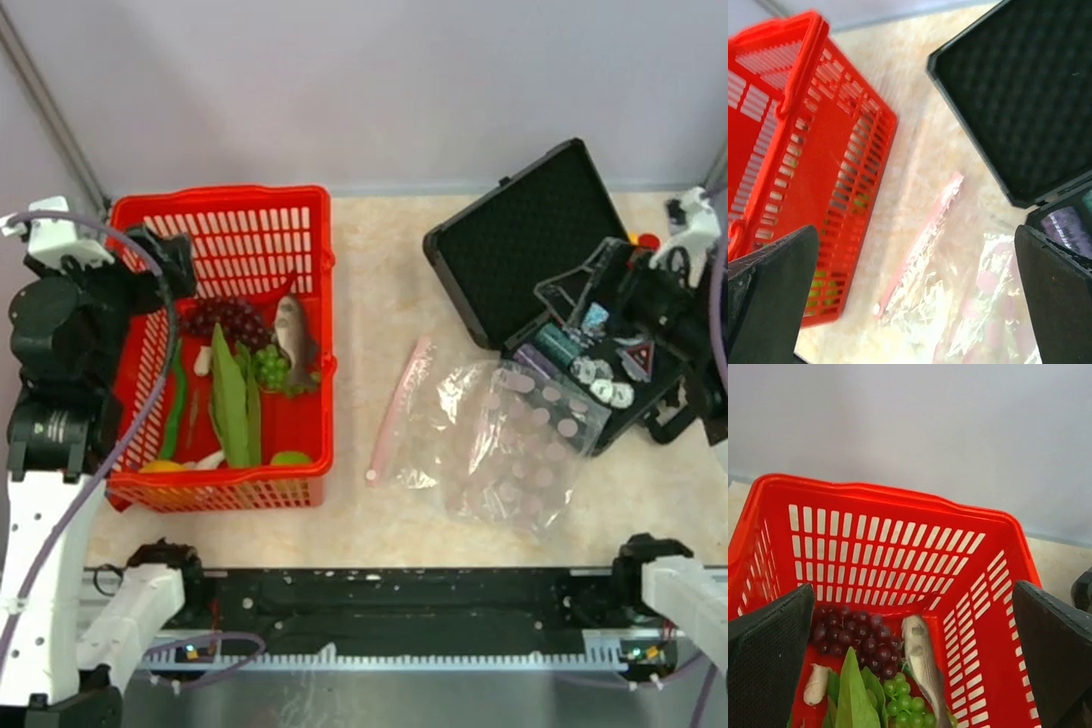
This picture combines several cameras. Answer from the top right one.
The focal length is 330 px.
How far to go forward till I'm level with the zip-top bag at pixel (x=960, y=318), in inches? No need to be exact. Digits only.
3
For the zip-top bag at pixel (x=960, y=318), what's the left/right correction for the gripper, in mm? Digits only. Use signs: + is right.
51
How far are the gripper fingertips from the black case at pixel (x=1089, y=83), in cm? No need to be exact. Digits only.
30
